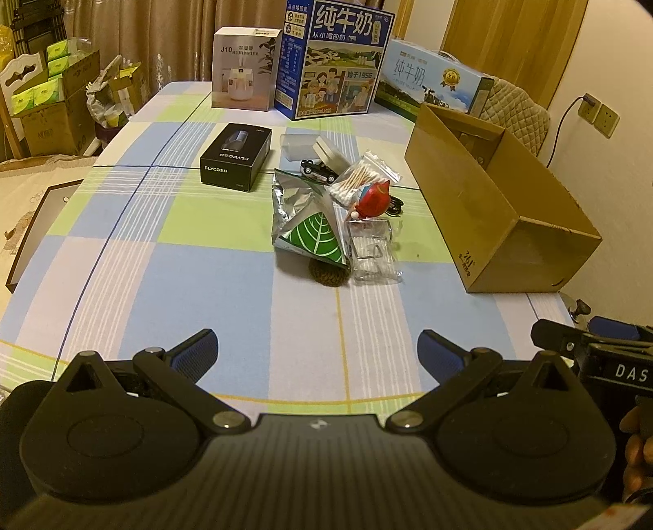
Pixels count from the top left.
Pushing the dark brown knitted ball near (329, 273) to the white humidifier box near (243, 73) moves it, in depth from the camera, farther
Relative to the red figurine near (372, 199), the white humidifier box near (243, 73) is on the left in the image.
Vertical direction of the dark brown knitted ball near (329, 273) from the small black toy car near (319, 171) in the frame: down
